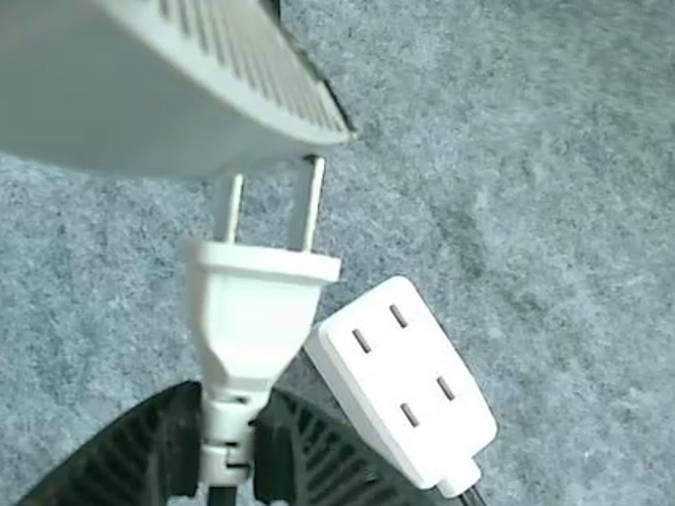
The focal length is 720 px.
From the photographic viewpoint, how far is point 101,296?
0.679ft

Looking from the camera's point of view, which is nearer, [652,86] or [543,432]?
[543,432]

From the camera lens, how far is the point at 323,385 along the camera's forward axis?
8.16 inches

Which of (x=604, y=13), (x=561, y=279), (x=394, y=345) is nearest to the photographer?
(x=394, y=345)

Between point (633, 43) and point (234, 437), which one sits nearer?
point (234, 437)

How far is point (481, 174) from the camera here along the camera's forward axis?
25.2 centimetres

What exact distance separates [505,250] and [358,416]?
0.082m

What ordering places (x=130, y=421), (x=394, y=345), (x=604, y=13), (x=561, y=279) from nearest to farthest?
1. (x=130, y=421)
2. (x=394, y=345)
3. (x=561, y=279)
4. (x=604, y=13)

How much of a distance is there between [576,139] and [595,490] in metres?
0.123

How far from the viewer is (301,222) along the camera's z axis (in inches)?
4.72

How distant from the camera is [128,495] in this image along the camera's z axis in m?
0.095

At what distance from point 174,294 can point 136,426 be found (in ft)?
0.340

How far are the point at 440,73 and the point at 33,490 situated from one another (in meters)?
0.214

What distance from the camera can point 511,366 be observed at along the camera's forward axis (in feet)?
0.738

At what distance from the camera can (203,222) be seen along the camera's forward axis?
0.224 m

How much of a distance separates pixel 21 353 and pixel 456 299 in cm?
13.1

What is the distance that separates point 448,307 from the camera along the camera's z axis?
229mm

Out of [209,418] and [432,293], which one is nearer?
[209,418]

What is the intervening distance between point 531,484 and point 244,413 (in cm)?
12.6

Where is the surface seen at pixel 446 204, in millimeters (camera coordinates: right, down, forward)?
(37, -16, 245)

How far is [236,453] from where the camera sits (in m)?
0.118

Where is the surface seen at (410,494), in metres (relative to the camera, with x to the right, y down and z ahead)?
(0.010, 0.033, 0.098)

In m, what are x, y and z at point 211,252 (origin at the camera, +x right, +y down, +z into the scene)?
(-0.019, 0.000, 0.106)
